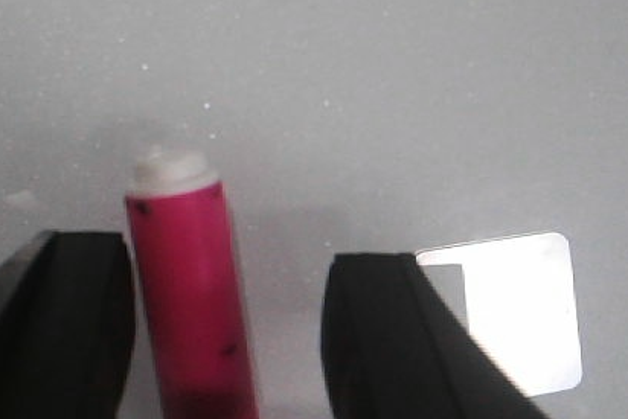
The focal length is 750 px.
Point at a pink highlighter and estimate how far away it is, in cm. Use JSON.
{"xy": [191, 332], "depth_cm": 11.0}
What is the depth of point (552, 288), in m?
0.132
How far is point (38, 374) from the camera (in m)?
0.084
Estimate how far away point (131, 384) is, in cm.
12.6
